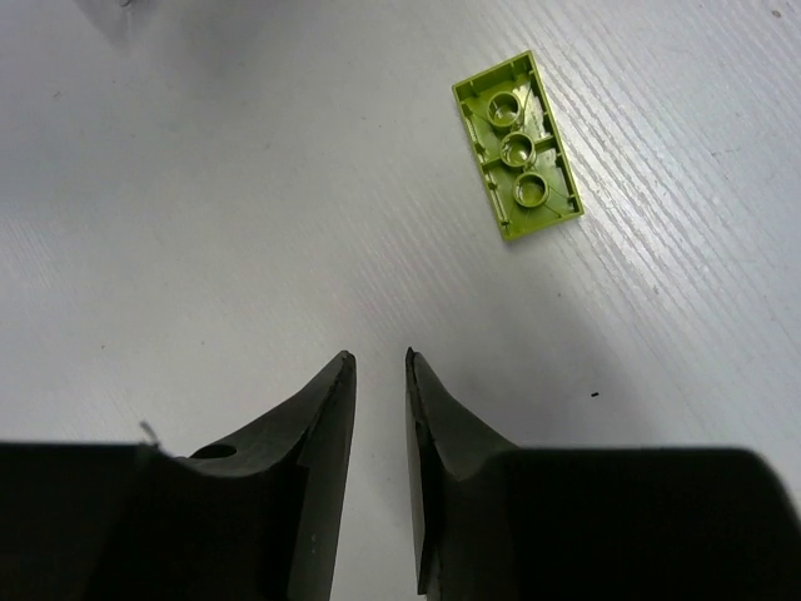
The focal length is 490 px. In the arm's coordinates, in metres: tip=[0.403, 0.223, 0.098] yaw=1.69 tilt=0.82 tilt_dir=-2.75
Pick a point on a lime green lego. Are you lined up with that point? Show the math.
Lime green lego: pixel (505, 107)
Going straight down, the gripper lands at: (436, 327)
Error right in the image ≈ 0.030 m
Error up in the image ≈ 0.091 m
Image right, in the arm's axes = (cos(yaw), sin(yaw)) = (cos(1.69), sin(1.69)) = (-0.119, 0.993)
Image up, in the arm's axes = (-sin(yaw), cos(yaw)) = (-0.993, -0.119)
Move = error right × image right + error up × image up = 0.030 × (-0.119, 0.993) + 0.091 × (-0.993, -0.119) = (-0.094, 0.019) m
Target = tip + move = (0.403, 0.223) + (-0.094, 0.019) = (0.309, 0.242) m
Distance to move = √((-0.094)² + 0.019²) = 0.096 m
Lined up (within 0.02 m)? 0.096 ≥ 0.02, so no
